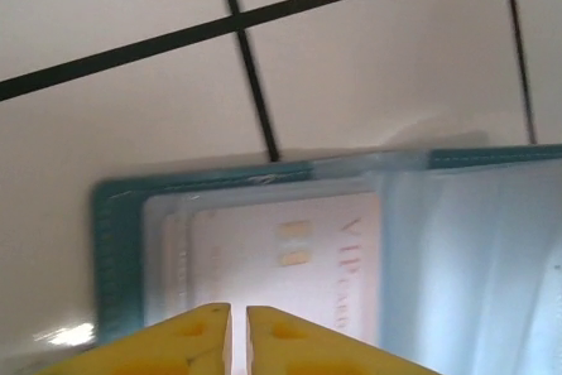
[INFO] the pale VIP card @ 303,258 ahead of fingertips along the gripper's axis: 40mm
[INFO] L/R of the pale VIP card @ 303,258 w.r.t. gripper: right
